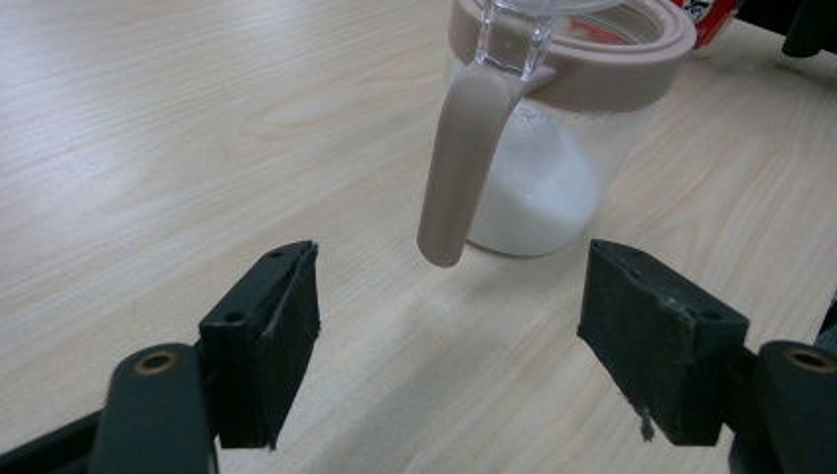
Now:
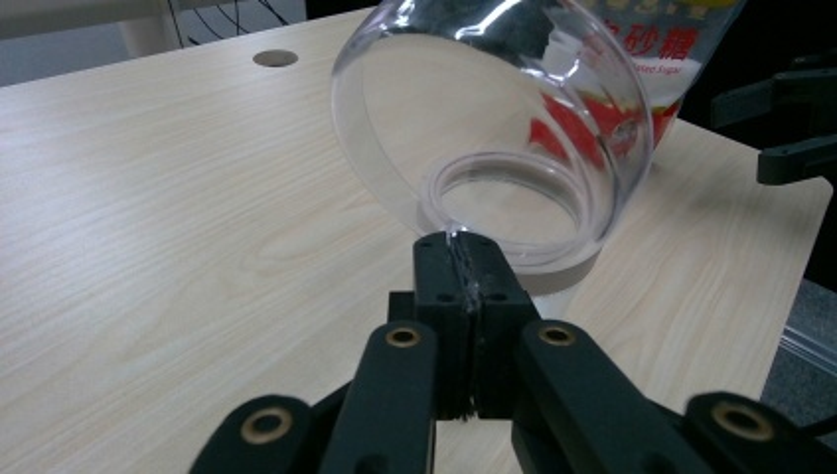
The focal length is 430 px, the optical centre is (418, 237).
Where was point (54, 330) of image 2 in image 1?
[25, 180]
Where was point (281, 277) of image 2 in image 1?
[285, 143]
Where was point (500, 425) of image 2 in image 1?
[535, 298]
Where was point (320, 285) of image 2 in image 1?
[330, 152]
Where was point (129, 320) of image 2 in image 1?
[111, 176]
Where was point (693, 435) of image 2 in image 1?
on the gripper
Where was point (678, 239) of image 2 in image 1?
[737, 132]
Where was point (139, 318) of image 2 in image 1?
[122, 174]
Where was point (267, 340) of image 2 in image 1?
[268, 202]
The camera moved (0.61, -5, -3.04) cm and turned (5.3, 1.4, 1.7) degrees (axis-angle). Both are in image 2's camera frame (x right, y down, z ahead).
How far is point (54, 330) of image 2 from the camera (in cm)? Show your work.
Match in image 1: (25, 180)
Lens distortion: small
With the camera's turn undone = (25, 180) rotated by (-5.3, -1.4, -1.7) degrees = (7, 231)
Shift in y = 231 - 330 = -99 px
Pixels from centre = 231 - 237 = -6 px
Depth = (focal length · move down - pixels from centre · move ahead) / shift = (430 · (-5) - (-6) · (-3.04)) / (-99) = (-2150 - 18.24) / (-99) = -2168.24 / (-99) = 21.9 cm
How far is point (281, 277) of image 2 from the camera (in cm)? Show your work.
Match in image 1: (285, 143)
Lens distortion: small
With the camera's turn undone = (285, 143) rotated by (-5.3, -1.4, -1.7) degrees = (273, 187)
Shift in y = 187 - 277 = -90 px
Pixels from centre = 187 - 237 = -50 px
Depth = (focal length · move down - pixels from centre · move ahead) / shift = (430 · (-5) - (-50) · (-3.04)) / (-90) = (-2150 - 152) / (-90) = -2302 / (-90) = 25.6 cm
